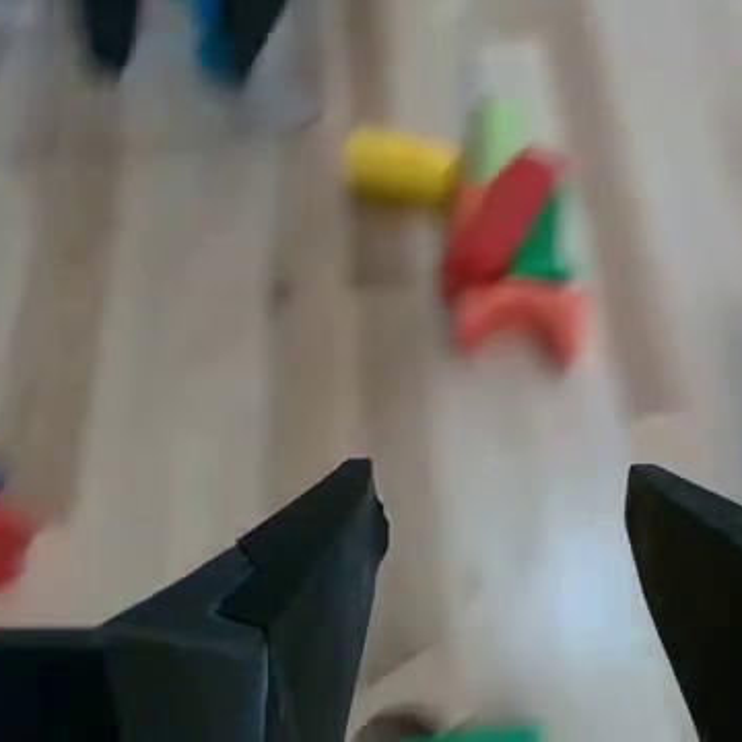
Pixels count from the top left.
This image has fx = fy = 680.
Q1. To put the red curved block seen at (530, 308) dead centre, is aiming the camera a bit more to the right the correct fix?
A1. yes

Q2. Sweeping across the picture rightward, which of the yellow cylinder seen at (402, 167) or the red curved block seen at (530, 308) gets touched first?
A2. the yellow cylinder

